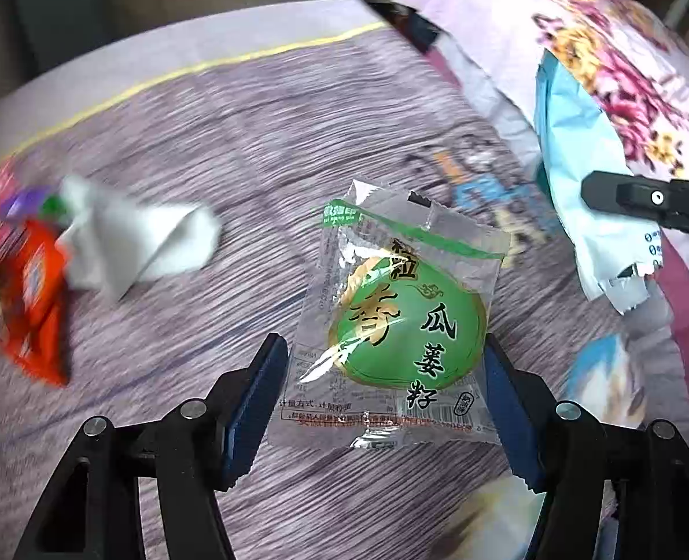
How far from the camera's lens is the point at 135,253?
7.43 inches

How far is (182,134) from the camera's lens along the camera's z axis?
238 mm

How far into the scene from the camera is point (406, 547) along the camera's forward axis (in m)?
0.149

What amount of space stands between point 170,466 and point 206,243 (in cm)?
15.9

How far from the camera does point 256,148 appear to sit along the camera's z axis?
240mm

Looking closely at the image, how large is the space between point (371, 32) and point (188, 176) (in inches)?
10.29

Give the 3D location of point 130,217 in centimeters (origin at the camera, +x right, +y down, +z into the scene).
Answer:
(-13.6, -3.6, 19.2)

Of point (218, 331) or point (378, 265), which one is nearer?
point (378, 265)

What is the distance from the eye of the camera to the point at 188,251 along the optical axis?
19.7 cm

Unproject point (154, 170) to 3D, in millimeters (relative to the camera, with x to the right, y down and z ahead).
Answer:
(-139, -75, 222)

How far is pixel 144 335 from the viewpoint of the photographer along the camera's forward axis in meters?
0.178

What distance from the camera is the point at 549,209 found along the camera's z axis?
264 mm

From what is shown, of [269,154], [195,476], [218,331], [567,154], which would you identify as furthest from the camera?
[269,154]

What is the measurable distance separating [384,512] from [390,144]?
25.1cm

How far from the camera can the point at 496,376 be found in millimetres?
92

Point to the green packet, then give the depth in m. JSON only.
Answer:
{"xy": [395, 322], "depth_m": 0.106}

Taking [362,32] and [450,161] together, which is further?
[362,32]

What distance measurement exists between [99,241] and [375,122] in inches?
8.77
